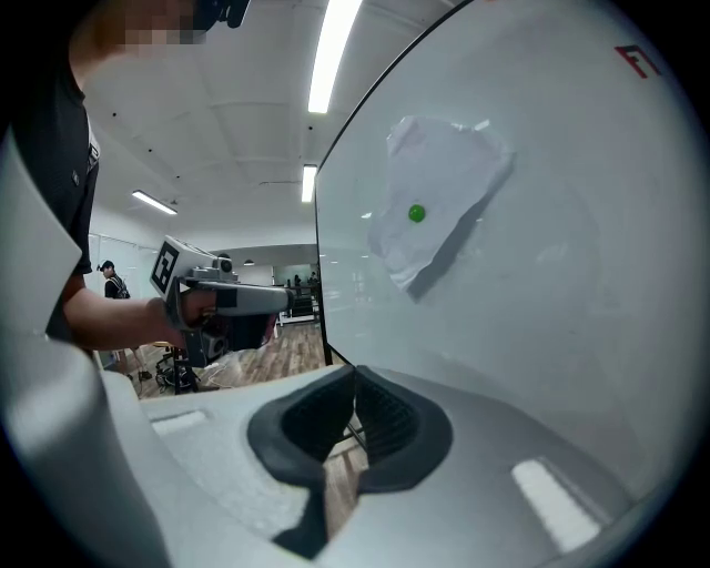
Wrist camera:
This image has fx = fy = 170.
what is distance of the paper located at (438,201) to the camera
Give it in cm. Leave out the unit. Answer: 24.9
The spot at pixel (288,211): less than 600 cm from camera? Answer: yes
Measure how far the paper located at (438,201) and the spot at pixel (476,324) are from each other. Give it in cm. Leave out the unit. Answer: 20.7
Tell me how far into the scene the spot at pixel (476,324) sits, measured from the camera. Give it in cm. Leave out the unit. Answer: 21.7
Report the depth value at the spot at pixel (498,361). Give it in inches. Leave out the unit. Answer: 7.2
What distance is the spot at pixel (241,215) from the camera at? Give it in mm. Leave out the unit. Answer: 3720
